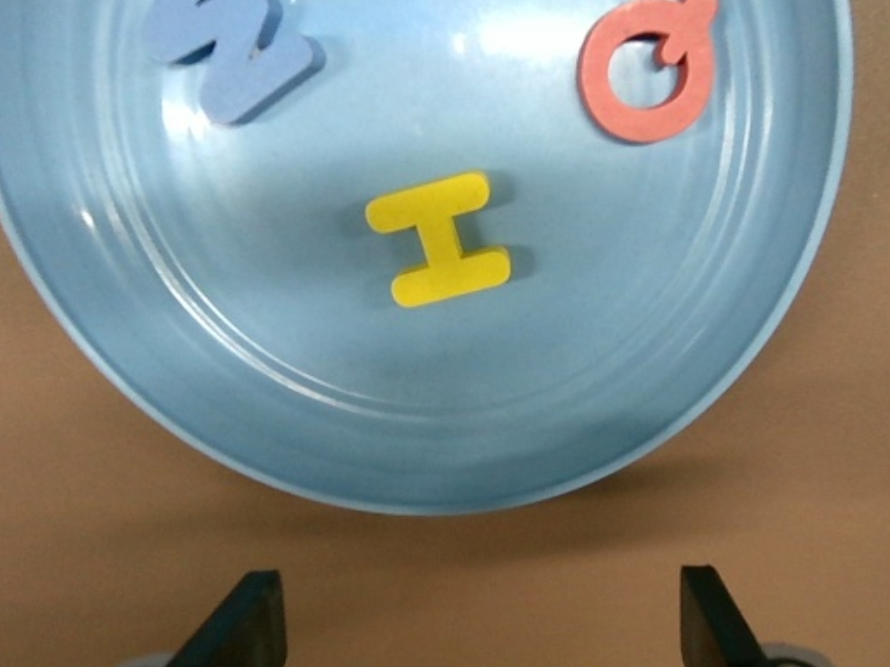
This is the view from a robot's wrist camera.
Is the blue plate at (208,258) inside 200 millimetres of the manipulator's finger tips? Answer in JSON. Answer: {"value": true}
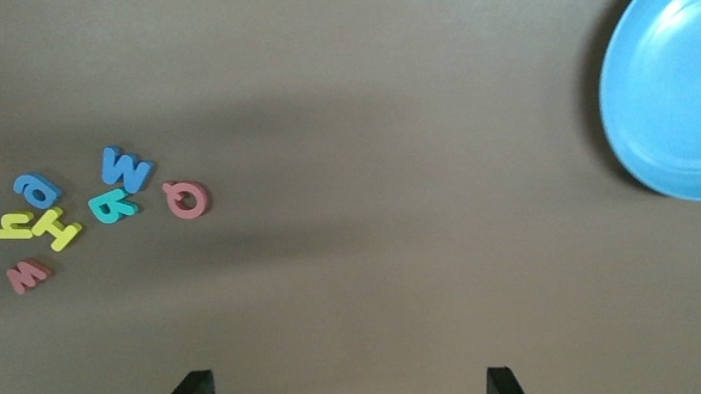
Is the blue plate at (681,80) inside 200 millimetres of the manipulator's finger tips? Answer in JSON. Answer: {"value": false}
